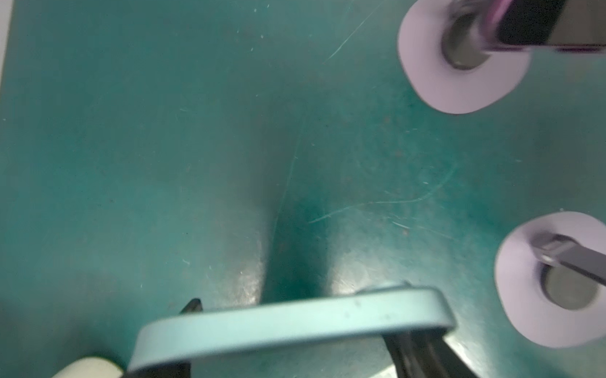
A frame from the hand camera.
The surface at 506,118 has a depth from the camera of 17.2 centimetres.
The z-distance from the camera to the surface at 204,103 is 17.4 centimetres.
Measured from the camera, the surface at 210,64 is 17.2 centimetres away.
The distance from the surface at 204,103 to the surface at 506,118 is 21.3 centimetres.
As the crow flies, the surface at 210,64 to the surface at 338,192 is 12.8 centimetres.
